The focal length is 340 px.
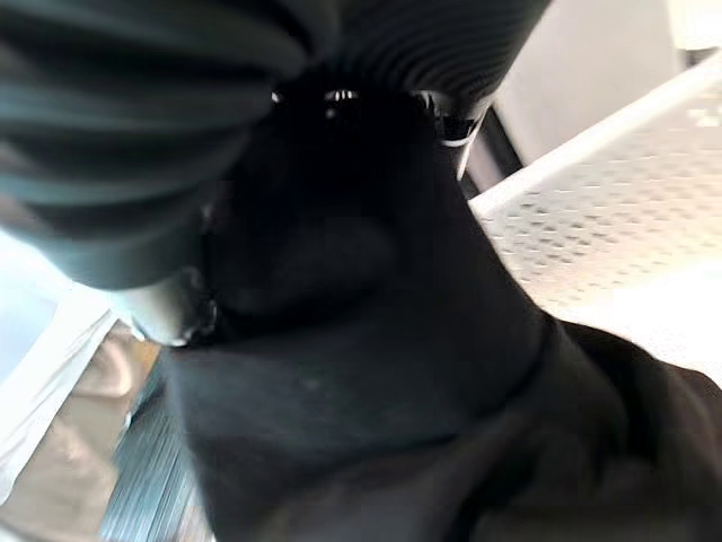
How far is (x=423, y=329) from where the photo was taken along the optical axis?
65mm

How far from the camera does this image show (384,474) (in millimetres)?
70

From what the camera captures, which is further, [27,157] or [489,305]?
[489,305]

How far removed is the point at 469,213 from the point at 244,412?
6.3 centimetres

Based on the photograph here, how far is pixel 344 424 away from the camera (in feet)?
0.228

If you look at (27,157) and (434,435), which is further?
(434,435)

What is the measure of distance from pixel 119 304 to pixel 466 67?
8.5cm

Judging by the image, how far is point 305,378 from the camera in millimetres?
68

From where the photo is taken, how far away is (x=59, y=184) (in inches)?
1.93

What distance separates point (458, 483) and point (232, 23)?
0.082 meters

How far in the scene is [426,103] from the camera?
68mm

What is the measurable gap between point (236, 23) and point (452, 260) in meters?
0.051

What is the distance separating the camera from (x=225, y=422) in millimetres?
74

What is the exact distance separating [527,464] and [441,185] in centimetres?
5.8

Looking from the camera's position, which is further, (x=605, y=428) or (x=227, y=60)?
(x=605, y=428)

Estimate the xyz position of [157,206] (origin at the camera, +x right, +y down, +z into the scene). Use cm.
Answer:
(-3.3, -1.3, 5.9)

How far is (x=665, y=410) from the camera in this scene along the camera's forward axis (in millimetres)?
66

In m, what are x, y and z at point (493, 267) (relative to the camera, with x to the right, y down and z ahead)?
(0.029, -0.003, 0.070)

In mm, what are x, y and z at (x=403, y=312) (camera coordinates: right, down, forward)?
(10, 5, 65)

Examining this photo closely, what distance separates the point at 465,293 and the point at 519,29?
0.156 feet

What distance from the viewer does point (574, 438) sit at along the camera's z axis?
6.8cm
